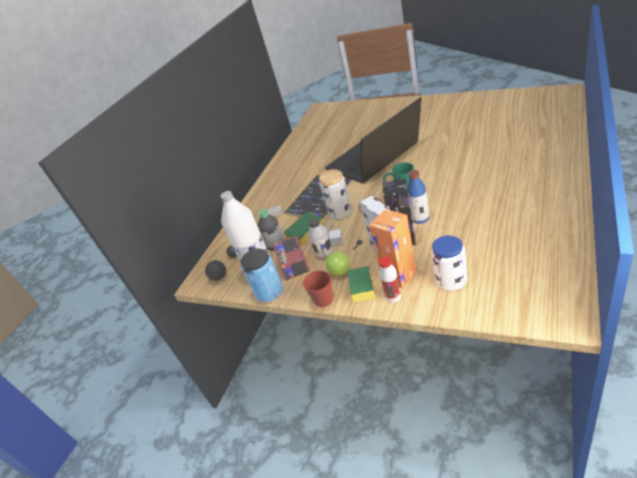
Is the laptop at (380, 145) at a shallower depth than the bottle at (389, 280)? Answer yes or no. No
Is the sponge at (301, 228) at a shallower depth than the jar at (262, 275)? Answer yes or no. No
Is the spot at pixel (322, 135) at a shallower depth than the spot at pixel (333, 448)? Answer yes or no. No
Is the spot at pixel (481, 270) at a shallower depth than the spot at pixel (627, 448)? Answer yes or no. Yes
